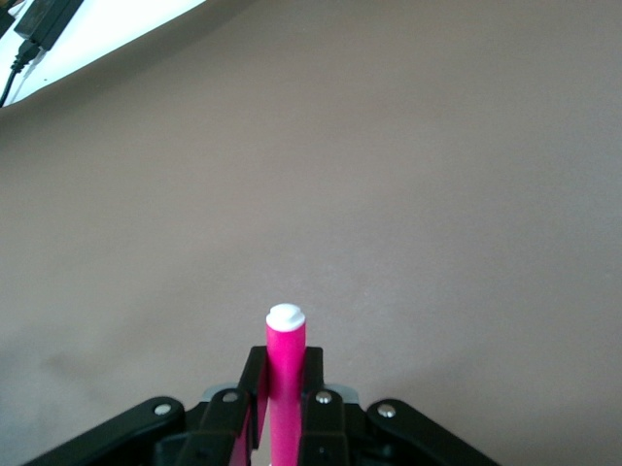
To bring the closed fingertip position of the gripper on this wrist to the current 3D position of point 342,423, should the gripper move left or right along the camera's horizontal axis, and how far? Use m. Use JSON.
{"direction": "right", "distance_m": 0.019}

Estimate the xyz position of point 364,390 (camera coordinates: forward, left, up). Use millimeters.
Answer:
(299, -41, -125)

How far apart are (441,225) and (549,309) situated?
0.101 metres

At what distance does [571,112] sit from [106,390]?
1.638 feet

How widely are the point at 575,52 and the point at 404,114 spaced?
156mm

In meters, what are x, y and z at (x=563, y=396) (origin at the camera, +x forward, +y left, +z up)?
(0.260, -0.174, -0.113)

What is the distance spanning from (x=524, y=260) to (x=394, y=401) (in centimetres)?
23.1

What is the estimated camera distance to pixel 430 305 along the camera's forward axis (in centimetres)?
30.4

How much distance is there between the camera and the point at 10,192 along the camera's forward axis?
19.63 inches

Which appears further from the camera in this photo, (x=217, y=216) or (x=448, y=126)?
(x=217, y=216)

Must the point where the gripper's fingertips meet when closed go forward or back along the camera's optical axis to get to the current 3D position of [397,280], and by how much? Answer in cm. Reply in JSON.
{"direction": "forward", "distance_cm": 15.4}

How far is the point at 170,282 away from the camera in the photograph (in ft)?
1.255

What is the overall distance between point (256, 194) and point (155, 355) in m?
0.186

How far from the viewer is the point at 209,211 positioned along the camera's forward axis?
39.6 centimetres

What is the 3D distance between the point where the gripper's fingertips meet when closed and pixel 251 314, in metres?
0.190

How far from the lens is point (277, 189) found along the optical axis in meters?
0.379

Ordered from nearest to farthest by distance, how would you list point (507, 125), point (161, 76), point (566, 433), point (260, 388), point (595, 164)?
point (260, 388) → point (566, 433) → point (595, 164) → point (507, 125) → point (161, 76)

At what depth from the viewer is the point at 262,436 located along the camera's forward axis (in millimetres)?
298

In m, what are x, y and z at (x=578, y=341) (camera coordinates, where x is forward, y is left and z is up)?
(0.267, -0.191, -0.077)

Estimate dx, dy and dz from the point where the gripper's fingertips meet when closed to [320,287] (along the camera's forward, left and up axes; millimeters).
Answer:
(172, -17, 12)

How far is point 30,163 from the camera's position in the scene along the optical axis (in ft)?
1.655

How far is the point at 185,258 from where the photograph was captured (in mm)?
386

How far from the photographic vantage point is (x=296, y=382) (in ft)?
0.472

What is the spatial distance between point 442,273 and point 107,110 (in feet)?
1.520

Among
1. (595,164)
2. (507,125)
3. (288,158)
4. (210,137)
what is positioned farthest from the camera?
(210,137)

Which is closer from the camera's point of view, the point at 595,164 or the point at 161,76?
the point at 595,164
